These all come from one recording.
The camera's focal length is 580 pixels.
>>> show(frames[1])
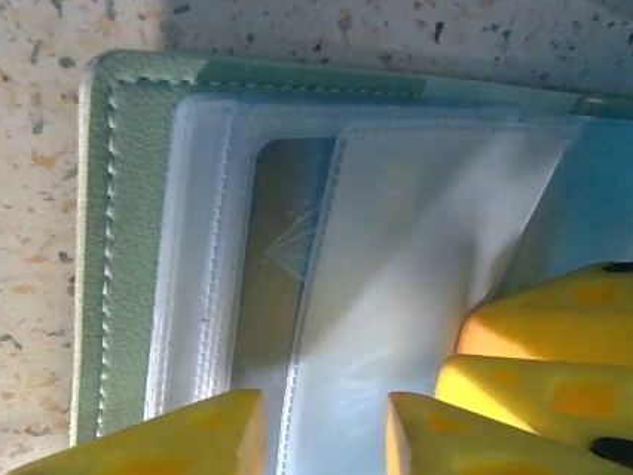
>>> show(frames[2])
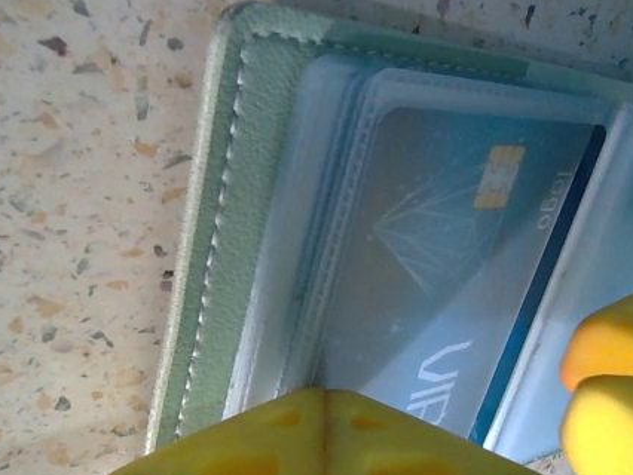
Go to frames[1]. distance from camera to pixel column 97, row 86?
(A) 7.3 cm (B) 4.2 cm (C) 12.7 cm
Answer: A
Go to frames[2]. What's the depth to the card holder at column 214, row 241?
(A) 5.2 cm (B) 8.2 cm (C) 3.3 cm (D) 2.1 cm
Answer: B
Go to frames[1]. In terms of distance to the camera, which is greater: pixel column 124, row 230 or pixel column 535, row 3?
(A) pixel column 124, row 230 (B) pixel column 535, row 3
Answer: B
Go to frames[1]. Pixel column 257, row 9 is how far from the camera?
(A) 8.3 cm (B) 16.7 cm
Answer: A
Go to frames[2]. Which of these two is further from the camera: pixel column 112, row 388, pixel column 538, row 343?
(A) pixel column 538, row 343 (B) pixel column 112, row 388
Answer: A
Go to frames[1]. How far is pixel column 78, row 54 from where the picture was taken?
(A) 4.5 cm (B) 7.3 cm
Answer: B
